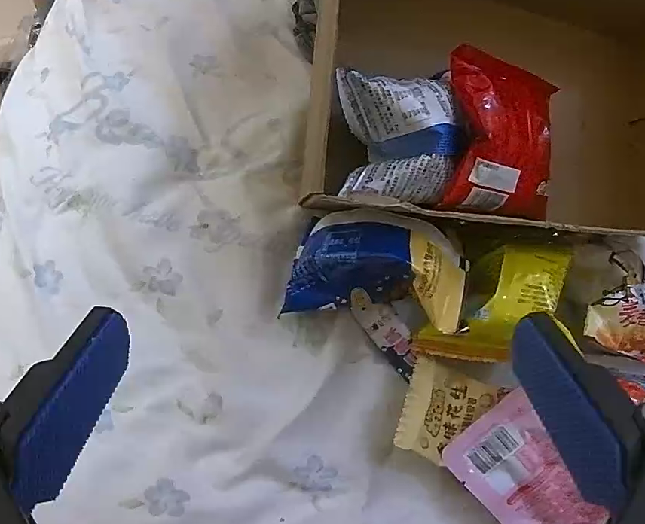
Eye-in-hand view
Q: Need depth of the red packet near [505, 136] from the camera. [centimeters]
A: about 25.1 cm
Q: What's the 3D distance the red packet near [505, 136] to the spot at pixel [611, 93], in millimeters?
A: about 174 mm
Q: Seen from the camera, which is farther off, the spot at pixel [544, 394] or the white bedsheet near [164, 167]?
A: the white bedsheet near [164, 167]
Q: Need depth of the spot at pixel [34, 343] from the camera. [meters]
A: about 0.232 m
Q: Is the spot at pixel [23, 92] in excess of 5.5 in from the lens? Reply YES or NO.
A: YES
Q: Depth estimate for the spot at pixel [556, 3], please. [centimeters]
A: about 29.0 cm
